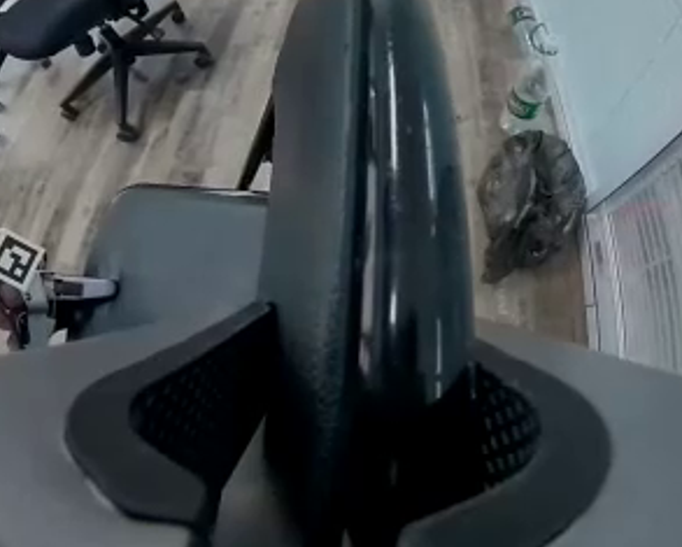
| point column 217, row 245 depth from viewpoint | 47.8 cm. |
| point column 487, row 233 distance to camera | 76.6 cm. |
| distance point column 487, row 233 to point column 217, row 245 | 58.1 cm. |
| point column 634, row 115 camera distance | 47.6 cm. |
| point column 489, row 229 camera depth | 74.8 cm. |
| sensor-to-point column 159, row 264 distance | 48.6 cm. |
